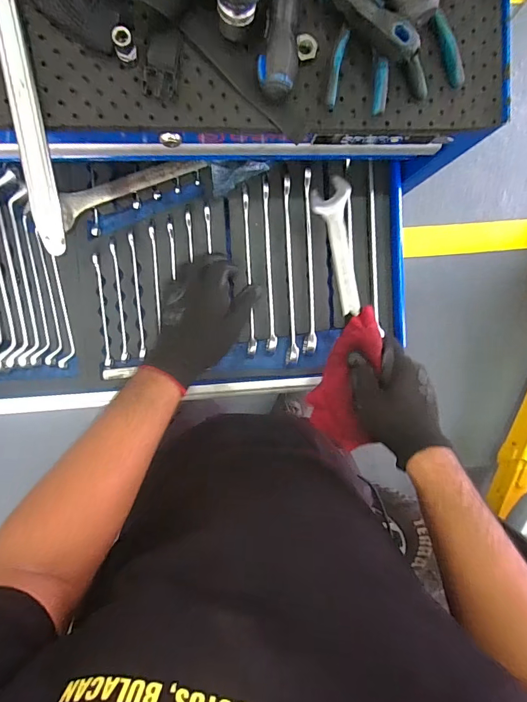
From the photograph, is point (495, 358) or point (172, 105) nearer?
point (172, 105)

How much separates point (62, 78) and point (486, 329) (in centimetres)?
148.2

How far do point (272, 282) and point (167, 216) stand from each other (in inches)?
6.51

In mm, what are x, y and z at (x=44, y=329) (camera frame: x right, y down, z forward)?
(-288, -28, 504)

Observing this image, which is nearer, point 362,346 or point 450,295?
point 362,346

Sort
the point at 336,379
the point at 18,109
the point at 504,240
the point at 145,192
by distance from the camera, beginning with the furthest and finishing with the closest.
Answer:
1. the point at 504,240
2. the point at 145,192
3. the point at 336,379
4. the point at 18,109

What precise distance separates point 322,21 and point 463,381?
53.14 inches

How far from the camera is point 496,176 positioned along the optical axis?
4.449 feet

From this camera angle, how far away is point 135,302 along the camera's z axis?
51.2 centimetres

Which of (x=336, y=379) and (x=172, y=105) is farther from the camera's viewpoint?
(x=336, y=379)

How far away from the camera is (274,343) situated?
1.731 ft

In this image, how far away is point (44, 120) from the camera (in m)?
0.342

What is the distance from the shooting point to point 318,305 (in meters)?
0.538

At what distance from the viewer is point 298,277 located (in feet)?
1.745

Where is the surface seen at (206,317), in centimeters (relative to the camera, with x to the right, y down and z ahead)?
(-6.4, -3.8, 43.0)

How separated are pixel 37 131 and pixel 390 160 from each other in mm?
426

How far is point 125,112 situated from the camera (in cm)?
35.4

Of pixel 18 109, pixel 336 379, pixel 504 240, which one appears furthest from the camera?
pixel 504 240

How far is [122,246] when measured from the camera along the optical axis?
506 millimetres

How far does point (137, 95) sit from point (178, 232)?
176mm

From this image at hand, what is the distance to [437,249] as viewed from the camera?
1.367 m

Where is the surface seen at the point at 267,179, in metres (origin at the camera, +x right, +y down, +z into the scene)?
(0.005, -0.230, 0.515)

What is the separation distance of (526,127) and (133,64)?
159.3cm
